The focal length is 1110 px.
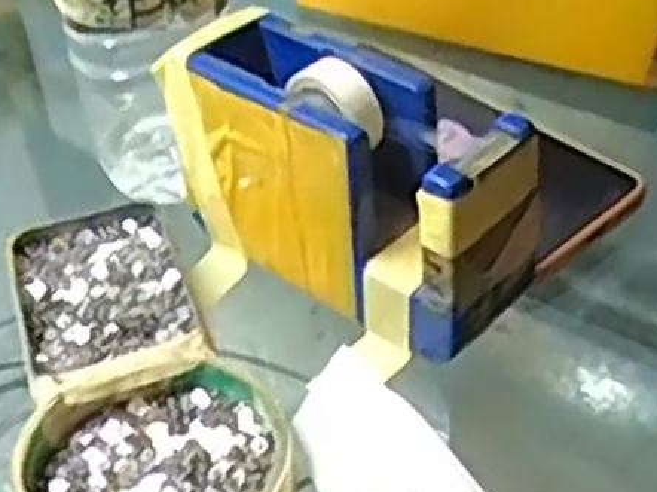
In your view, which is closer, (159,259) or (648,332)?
(159,259)

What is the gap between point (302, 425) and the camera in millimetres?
356

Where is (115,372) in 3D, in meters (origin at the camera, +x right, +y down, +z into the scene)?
(-0.070, 0.041, 0.362)

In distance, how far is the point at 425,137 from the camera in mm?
375

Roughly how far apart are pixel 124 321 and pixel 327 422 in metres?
0.09

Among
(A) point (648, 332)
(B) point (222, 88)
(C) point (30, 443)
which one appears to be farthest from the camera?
(A) point (648, 332)

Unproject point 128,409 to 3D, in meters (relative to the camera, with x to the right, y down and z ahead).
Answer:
(-0.066, 0.054, 0.366)

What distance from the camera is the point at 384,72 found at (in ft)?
1.24

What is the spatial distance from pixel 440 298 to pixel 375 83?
7.8 centimetres

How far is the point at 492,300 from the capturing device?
0.37 metres

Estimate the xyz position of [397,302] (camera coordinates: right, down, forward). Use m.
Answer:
(0.023, 0.019, 0.375)

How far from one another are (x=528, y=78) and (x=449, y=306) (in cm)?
22.5

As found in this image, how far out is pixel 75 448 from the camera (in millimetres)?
355

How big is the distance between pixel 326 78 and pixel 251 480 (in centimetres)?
13.6

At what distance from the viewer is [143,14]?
1.334 ft

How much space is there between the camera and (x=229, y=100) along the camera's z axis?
1.258 ft

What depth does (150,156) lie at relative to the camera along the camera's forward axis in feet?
1.55

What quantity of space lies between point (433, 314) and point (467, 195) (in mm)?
46

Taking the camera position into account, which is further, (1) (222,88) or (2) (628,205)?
(2) (628,205)

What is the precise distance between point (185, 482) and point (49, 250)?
0.435 ft

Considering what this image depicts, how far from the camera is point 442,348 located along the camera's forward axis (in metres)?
0.37

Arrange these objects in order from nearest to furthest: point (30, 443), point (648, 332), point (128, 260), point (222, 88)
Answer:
1. point (30, 443)
2. point (222, 88)
3. point (128, 260)
4. point (648, 332)

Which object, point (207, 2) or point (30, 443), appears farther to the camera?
point (207, 2)
